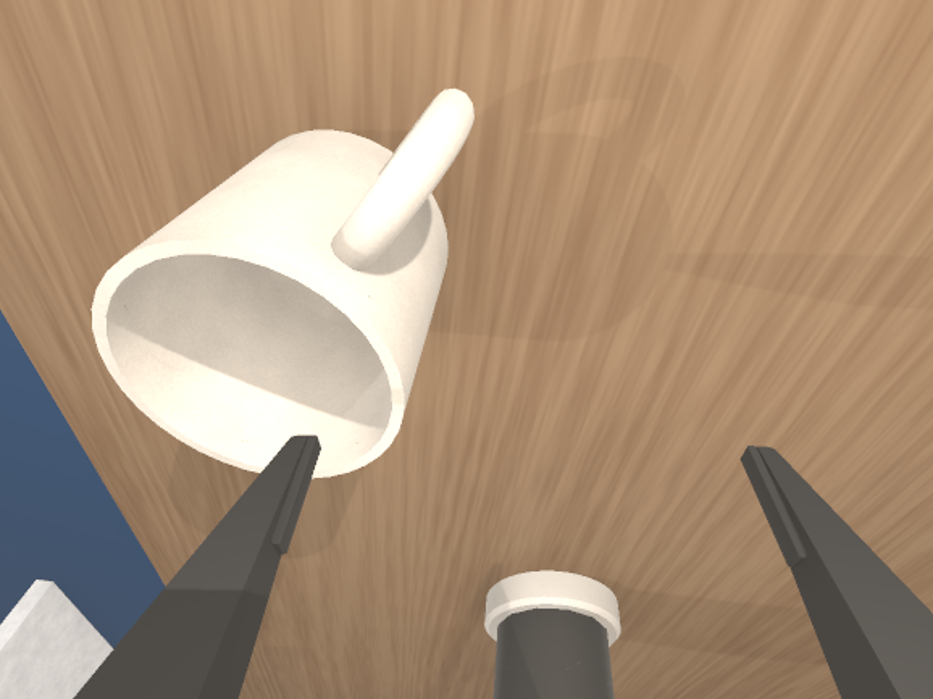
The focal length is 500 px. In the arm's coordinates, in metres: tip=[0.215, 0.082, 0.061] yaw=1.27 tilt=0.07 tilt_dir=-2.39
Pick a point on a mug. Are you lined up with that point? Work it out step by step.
Mug: at (267, 331)
Spot straight below the gripper: (533, 253)
Offset right in the image ≈ -0.092 m
Offset up in the image ≈ -0.022 m
Image right, in the arm's axes = (cos(yaw), sin(yaw)) = (cos(1.27), sin(1.27)) = (0.296, 0.955)
Image up, in the arm's axes = (-sin(yaw), cos(yaw)) = (-0.955, 0.296)
Move = offset right × image right + offset up × image up = -0.092 × (0.296, 0.955) + (-0.022) × (-0.955, 0.296) = (-0.006, -0.094) m
Target = tip + move = (0.215, 0.082) + (-0.006, -0.094) = (0.209, -0.012) m
Distance to move = √((-0.006)² + (-0.094)²) = 0.094 m
Lined up (within 0.02 m)? 0.094 ≥ 0.02, so no
